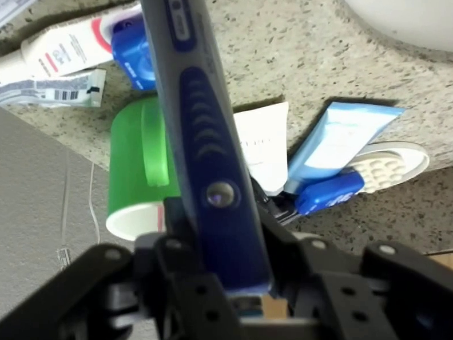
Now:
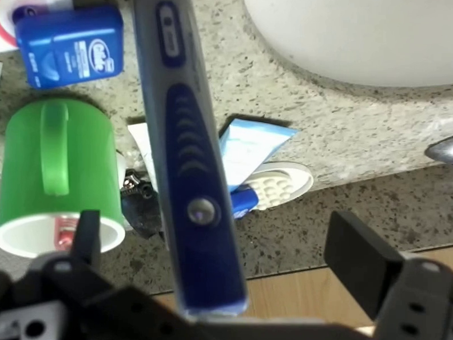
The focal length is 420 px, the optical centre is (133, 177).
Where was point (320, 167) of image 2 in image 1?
[437, 145]
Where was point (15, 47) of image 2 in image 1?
[114, 56]
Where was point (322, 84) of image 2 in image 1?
[432, 58]
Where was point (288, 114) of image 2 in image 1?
[393, 92]
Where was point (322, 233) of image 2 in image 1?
[442, 216]
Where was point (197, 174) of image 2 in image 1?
moved
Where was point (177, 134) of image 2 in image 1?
moved
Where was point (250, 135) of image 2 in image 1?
[351, 117]
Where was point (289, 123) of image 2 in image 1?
[395, 102]
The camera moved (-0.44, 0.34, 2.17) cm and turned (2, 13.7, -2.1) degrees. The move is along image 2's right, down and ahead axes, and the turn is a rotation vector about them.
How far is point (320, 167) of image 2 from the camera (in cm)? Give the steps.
In image 1: (437, 145)
Lens distortion: small
With the camera's turn undone = (437, 145) rotated by (-2, -13.7, 2.1) degrees = (305, 171)
Disparity in x = 305 - 320 = -15 px
Pixels from centre = 305 - 133 = 172 px
Depth = (focal length * move right - pixels from centre * move ahead) / disparity = (420 * (-0.44) - 172 * 2.17) / (-15) = (-184.8 - 373.24) / (-15) = -558.04 / (-15) = 37.2 cm
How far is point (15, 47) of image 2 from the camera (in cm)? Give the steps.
In image 1: (114, 56)
Lens distortion: small
With the camera's turn undone = (114, 56) rotated by (-2, -13.7, 2.1) degrees = (15, 65)
Disparity in y = 65 - 47 = 18 px
Pixels from centre = 65 - 177 = -112 px
Depth = (focal length * move down - pixels from centre * move ahead) / disparity = (420 * 0.34 - (-112) * 2.17) / 18 = (142.8 - (-243.04)) / 18 = 385.84 / 18 = 21.4 cm
